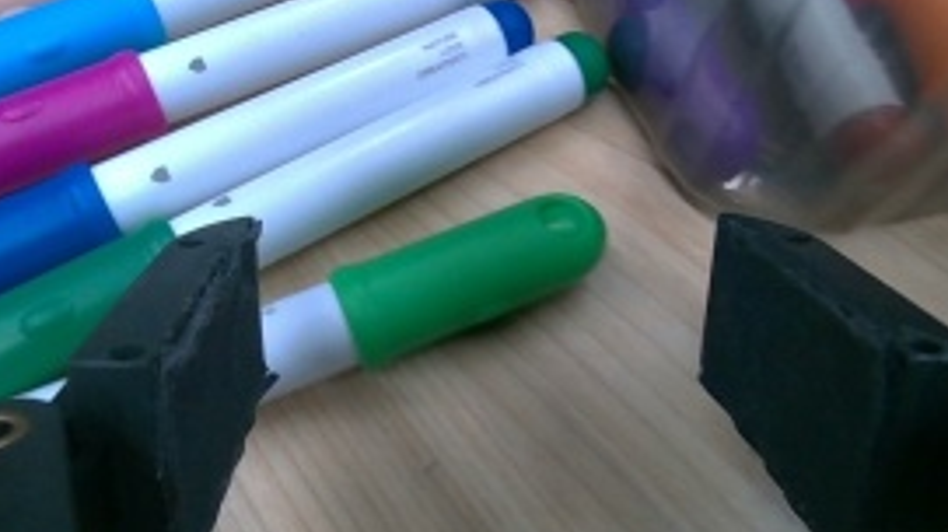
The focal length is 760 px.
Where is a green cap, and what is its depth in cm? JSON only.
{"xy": [477, 271], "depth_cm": 12.2}
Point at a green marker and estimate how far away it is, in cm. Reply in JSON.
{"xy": [411, 295], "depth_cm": 12.0}
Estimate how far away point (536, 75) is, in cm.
14.5
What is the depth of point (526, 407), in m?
0.126
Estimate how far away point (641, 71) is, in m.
0.143
